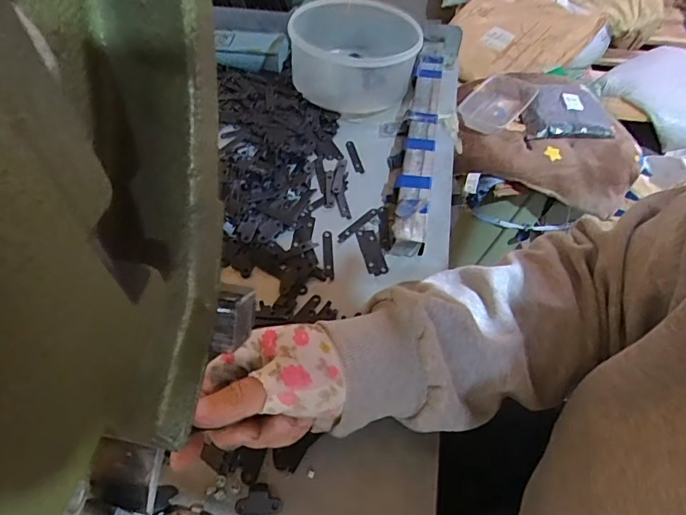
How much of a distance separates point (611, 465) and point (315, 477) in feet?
0.583

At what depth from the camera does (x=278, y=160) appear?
19.10 inches

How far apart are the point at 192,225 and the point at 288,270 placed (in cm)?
27.4

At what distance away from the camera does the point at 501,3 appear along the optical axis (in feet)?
6.354

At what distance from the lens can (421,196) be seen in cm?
44.1

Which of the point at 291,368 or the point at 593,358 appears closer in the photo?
the point at 291,368

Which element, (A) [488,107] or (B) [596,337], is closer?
(B) [596,337]

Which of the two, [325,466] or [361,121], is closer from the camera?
[325,466]

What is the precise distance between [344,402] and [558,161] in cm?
82.3

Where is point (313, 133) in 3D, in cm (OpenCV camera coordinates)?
(-3.3, -13.9, 52.5)

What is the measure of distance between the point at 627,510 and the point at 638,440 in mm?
38

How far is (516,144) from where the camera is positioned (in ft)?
3.158

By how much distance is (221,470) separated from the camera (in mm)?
318

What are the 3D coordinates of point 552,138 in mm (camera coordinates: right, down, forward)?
(424, -241, 971)

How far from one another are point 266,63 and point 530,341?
1.506 ft

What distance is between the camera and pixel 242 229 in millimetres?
431

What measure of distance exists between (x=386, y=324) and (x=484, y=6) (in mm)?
1977

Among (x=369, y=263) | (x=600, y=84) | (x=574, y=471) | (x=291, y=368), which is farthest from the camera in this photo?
(x=600, y=84)

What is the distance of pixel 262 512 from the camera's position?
0.302 metres

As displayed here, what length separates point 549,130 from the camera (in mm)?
978

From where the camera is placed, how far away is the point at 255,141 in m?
0.512

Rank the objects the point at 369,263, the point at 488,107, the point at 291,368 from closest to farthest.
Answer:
the point at 291,368 → the point at 369,263 → the point at 488,107

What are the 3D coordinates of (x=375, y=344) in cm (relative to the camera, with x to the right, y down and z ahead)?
(1.9, 5.2, 28.0)
